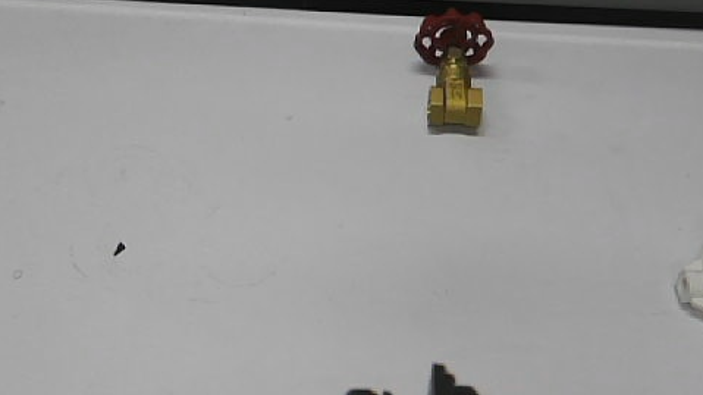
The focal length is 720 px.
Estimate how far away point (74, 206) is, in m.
0.412
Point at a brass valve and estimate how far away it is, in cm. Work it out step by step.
Position in the image: (452, 40)
Edges: (441, 125), (458, 13)
Apparent size = sqrt((458 - 441)^2 + (125 - 13)^2) = 113 px
Physical size ≈ 7.3 cm
Distance = focal length * physical size / apparent size = 720 * 7.3 / 113 = 46.5 cm
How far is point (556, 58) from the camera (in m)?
0.520
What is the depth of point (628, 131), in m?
0.478
